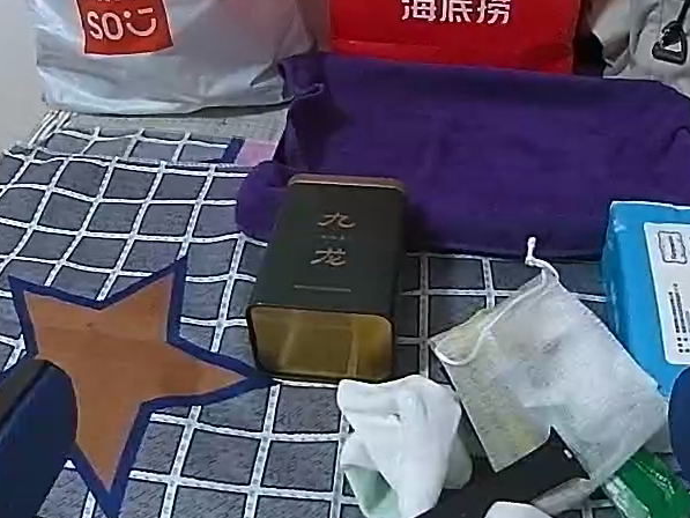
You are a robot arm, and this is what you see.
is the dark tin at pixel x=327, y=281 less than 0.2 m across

Yes.

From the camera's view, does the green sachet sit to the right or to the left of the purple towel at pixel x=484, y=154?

Right.

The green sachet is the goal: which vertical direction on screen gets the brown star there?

Down.

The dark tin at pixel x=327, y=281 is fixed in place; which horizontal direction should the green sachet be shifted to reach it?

Left.

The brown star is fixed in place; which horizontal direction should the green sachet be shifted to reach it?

Left.

